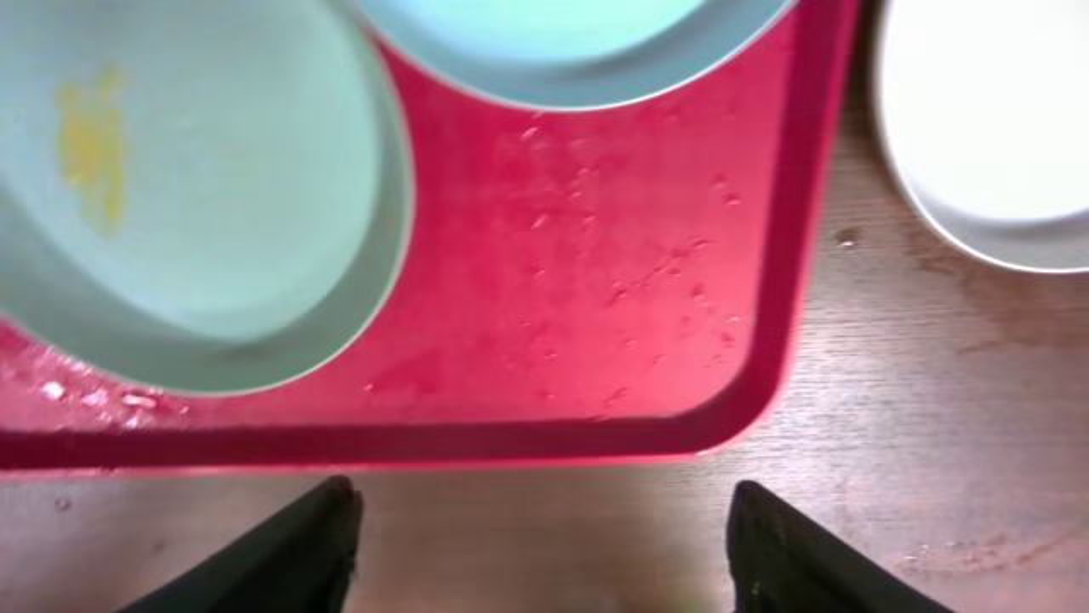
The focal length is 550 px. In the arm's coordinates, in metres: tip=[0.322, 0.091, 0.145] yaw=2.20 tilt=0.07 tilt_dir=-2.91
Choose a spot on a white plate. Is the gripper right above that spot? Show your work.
White plate: pixel (980, 85)
Going straight down, the gripper lands at: (531, 259)
Offset right in the image ~ 0.175 m
Offset up in the image ~ 0.071 m
Image right, in the arm's axes = (cos(yaw), sin(yaw)) = (cos(2.20), sin(2.20)) = (-0.589, 0.808)
Image up, in the arm's axes = (-sin(yaw), cos(yaw)) = (-0.808, -0.589)
Move = offset right * image right + offset up * image up = 0.175 * (-0.589, 0.808) + 0.071 * (-0.808, -0.589) = (-0.160, 0.100) m
New position = tip + move = (0.322, 0.091) + (-0.160, 0.100) = (0.162, 0.191) m
Distance to move = sqrt((-0.160)**2 + 0.100**2) = 0.189 m
Lined up (within 0.02 m)? 0.189 >= 0.02, so no
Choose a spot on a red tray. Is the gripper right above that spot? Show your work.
Red tray: pixel (581, 338)
Going straight down, the gripper lands at: (531, 259)
Offset right in the image ~ 0.022 m
Offset up in the image ~ -0.037 m
Image right, in the arm's axes = (cos(yaw), sin(yaw)) = (cos(2.20), sin(2.20)) = (-0.589, 0.808)
Image up, in the arm's axes = (-sin(yaw), cos(yaw)) = (-0.808, -0.589)
Move = offset right * image right + offset up * image up = 0.022 * (-0.589, 0.808) + (-0.037) * (-0.808, -0.589) = (0.017, 0.040) m
New position = tip + move = (0.322, 0.091) + (0.017, 0.040) = (0.339, 0.131) m
Distance to move = sqrt(0.017**2 + 0.040**2) = 0.043 m
Lined up (within 0.02 m)? 0.043 >= 0.02, so no
